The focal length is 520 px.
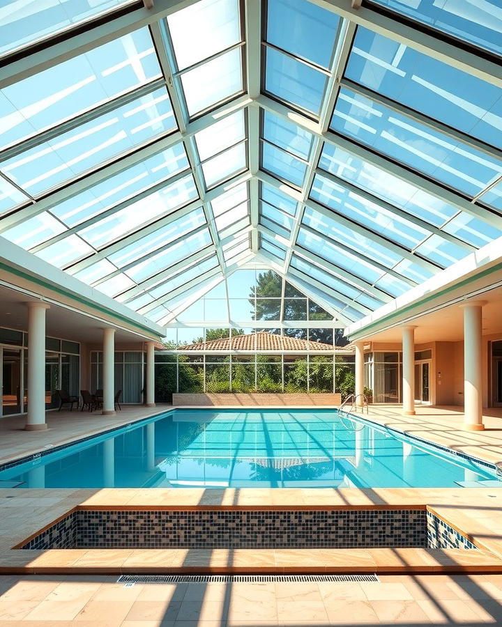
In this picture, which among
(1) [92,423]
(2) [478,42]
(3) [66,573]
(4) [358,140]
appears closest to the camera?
(3) [66,573]

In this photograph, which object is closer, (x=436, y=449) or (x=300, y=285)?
(x=436, y=449)

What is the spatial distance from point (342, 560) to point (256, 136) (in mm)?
9079

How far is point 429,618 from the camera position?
2932 millimetres

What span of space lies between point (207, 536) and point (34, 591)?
2.08 metres

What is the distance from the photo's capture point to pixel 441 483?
6.72 metres

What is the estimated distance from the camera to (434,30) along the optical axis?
18.9ft

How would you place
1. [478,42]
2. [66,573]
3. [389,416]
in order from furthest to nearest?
1. [389,416]
2. [478,42]
3. [66,573]

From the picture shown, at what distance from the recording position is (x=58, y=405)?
19.8 meters

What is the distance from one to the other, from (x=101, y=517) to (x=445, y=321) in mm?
12718

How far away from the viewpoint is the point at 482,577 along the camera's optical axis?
353cm

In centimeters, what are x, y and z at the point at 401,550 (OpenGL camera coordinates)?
(113, -177, -391)

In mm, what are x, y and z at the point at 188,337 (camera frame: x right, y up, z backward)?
(-2909, -1121, -24422)

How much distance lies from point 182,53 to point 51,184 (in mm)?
2907

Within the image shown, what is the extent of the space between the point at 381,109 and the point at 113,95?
3829 mm

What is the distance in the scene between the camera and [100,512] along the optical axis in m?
5.19

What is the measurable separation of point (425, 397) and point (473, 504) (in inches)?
742

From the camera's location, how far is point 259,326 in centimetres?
2444

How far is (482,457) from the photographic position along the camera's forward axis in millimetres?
7867

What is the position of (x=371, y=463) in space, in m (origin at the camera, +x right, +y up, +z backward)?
(2.01, -2.51, -8.76)

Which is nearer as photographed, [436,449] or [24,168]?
[24,168]

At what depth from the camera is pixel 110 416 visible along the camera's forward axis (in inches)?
642

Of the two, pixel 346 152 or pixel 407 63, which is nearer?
pixel 407 63
